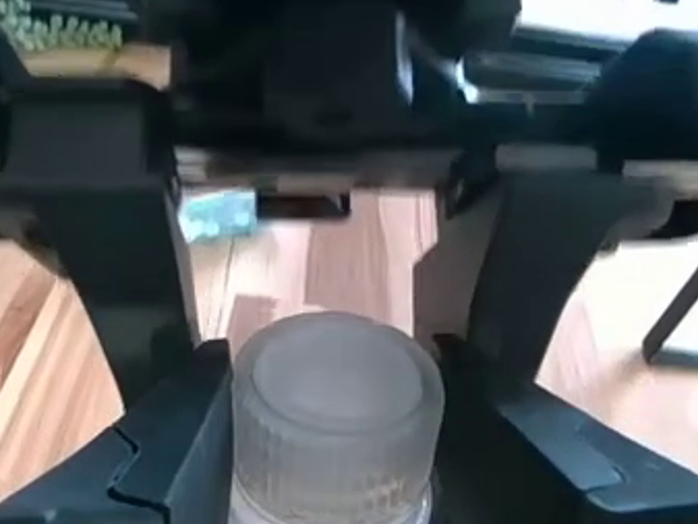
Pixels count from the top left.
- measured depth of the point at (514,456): 74 mm.
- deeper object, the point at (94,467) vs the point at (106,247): The point at (106,247).
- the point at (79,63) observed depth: 443 mm.
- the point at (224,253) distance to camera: 340 mm.
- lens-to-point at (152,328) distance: 116 mm.
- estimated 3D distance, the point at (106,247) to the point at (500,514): 67 mm.
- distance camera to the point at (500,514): 78 mm.
